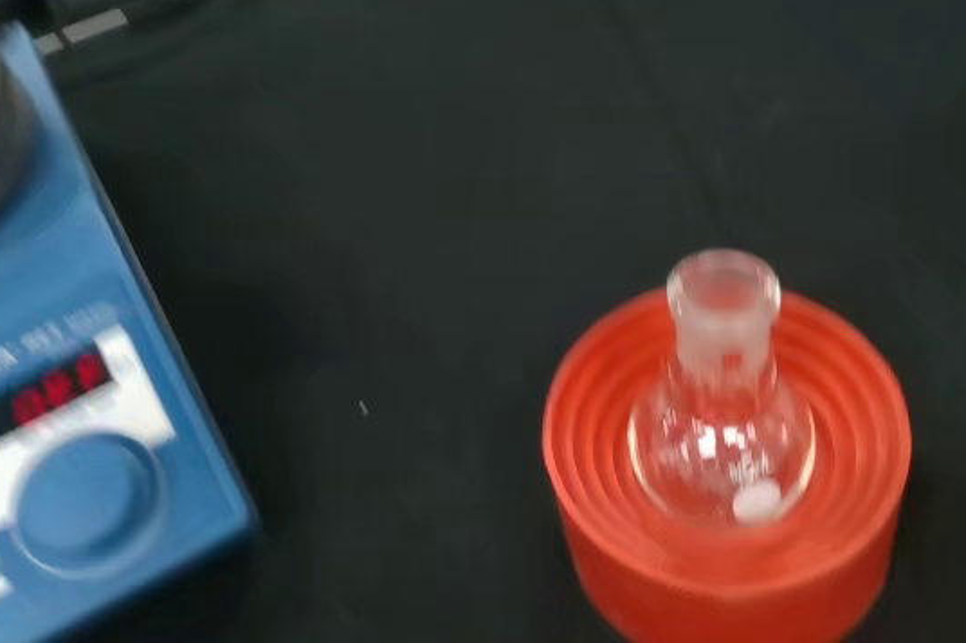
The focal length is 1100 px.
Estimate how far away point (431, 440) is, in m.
0.35
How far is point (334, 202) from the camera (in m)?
0.44
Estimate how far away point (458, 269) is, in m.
0.41
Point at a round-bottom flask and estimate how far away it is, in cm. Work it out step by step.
Position in the image: (721, 400)
Edges: (719, 251), (719, 521)
Span in the image = 521 - 251 = 270 px
Physical span ≈ 7.1 cm
Distance from the camera = focal length × physical span / span in the image = 1100 × 7.1 / 270 = 28.9 cm
